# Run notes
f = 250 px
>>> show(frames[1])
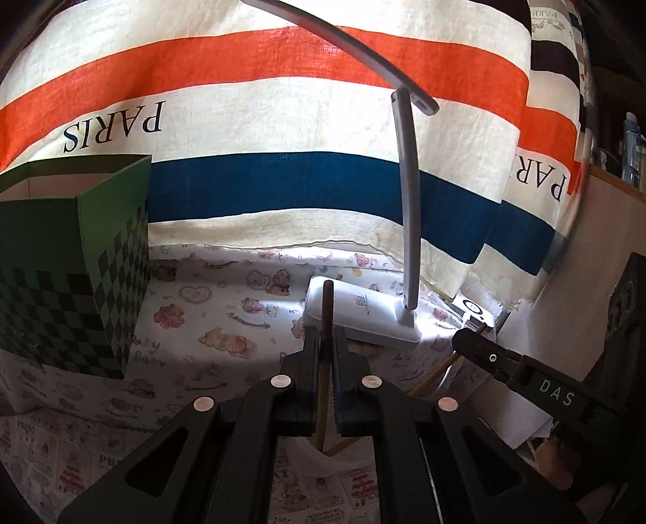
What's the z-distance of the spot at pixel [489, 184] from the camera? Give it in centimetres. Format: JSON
{"answer_cm": 17.3}
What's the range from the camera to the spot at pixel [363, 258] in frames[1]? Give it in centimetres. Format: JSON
{"answer_cm": 33.8}
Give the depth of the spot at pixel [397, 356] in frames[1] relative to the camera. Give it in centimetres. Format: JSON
{"answer_cm": 26.0}
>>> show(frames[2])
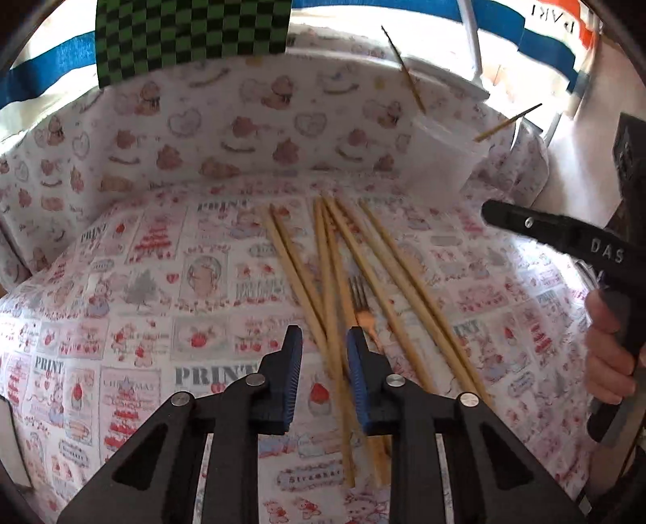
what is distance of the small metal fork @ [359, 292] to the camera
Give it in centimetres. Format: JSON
{"answer_cm": 18.3}
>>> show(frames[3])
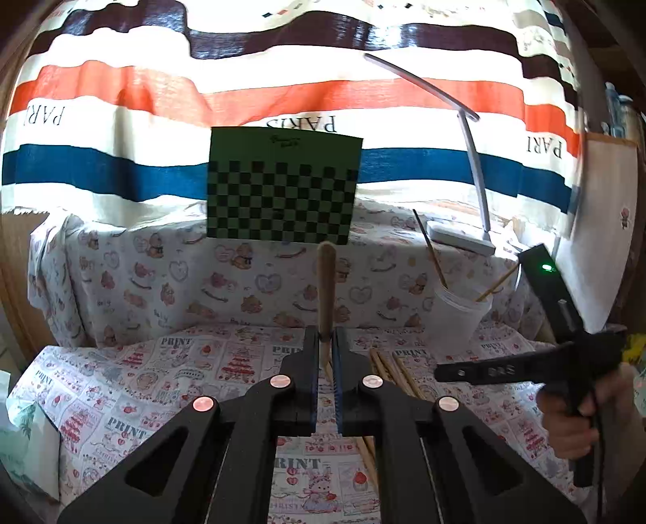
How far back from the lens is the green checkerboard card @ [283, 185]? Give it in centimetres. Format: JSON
{"answer_cm": 26.1}
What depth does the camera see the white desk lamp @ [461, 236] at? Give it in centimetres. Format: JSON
{"answer_cm": 37.0}
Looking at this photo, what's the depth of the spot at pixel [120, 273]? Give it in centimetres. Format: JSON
{"answer_cm": 29.3}
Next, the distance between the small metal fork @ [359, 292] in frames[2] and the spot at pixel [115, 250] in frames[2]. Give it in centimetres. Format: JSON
{"answer_cm": 22.6}
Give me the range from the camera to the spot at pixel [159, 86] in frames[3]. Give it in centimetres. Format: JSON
{"answer_cm": 20.5}
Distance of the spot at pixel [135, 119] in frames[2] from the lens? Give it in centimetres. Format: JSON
{"answer_cm": 15.9}
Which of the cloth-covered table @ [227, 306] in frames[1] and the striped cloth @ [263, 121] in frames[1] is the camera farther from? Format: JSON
{"answer": "cloth-covered table"}
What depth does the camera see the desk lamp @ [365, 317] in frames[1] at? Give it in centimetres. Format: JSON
{"answer_cm": 24.9}
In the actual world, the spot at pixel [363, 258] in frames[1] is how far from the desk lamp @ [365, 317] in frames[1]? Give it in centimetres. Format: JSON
{"answer_cm": 11.1}
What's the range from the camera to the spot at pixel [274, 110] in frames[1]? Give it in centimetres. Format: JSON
{"answer_cm": 19.4}
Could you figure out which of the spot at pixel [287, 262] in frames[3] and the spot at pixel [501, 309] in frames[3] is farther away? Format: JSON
{"answer": "spot at pixel [501, 309] in frames[3]"}
